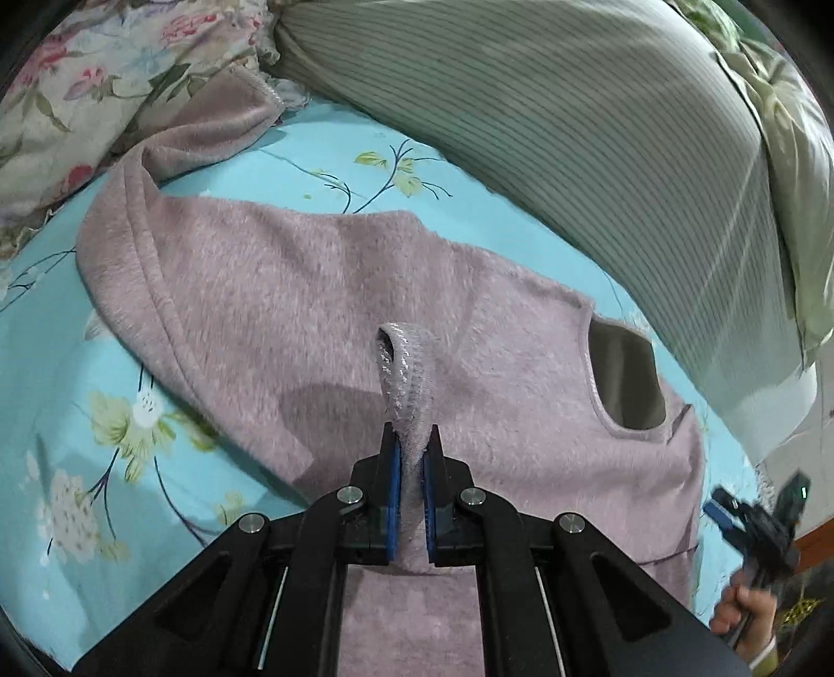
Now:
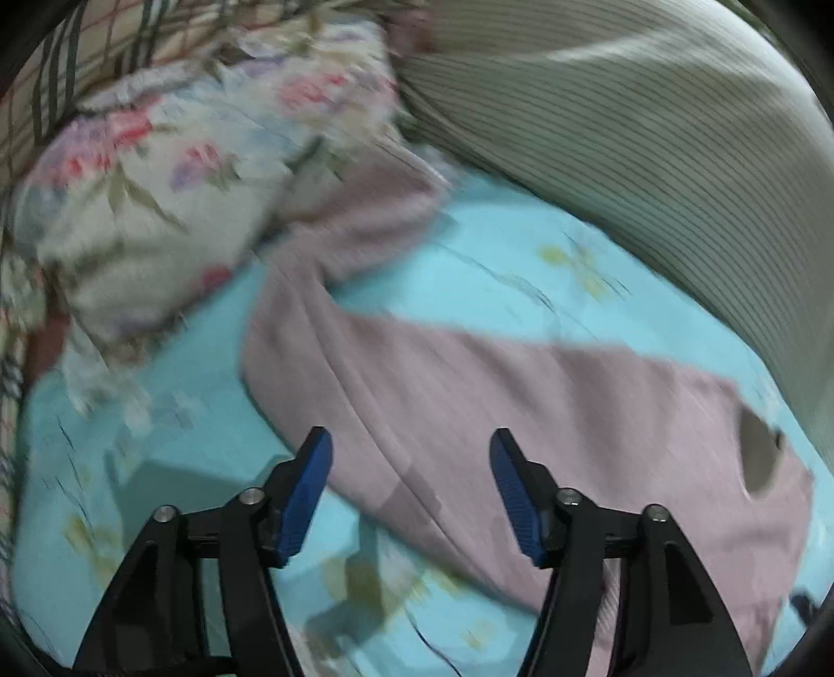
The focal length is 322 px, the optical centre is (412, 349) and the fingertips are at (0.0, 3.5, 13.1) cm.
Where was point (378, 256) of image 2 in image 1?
[204, 155]
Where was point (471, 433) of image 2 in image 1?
[236, 283]
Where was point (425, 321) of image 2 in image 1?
[223, 199]
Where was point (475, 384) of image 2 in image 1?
[251, 245]
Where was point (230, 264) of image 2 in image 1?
[92, 165]
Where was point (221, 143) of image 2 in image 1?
[108, 66]
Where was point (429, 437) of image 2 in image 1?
[198, 287]
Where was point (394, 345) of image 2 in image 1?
[192, 217]
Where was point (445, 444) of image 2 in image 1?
[210, 293]
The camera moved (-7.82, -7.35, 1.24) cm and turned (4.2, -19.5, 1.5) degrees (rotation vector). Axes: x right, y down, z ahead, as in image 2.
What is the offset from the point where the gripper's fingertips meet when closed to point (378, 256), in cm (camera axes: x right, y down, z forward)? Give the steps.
In image 1: (204, 155)
Lens distortion: too large to triangulate
Depth by eye ≈ 24.7 cm
Right of the camera ≈ -2.7 cm
Down from the camera ≈ -7.4 cm
From the fingertips = (right, down, depth) - fingertips = (-2.7, -7.4, 24.7) - (0.0, 3.5, 13.1) = (-2.7, -10.9, 11.6) cm
Between the fingers? no
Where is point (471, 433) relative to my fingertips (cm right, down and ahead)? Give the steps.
In image 1: (236, 283)
Lens distortion: too large to triangulate
Depth by eye ≈ 18.6 cm
Right of the camera ≈ 3.6 cm
Down from the camera ≈ 5.0 cm
From the fingertips = (right, down, depth) - fingertips = (3.6, 5.0, 18.6) - (0.0, 3.5, 13.1) = (3.6, 1.5, 5.5) cm
Between the fingers? no
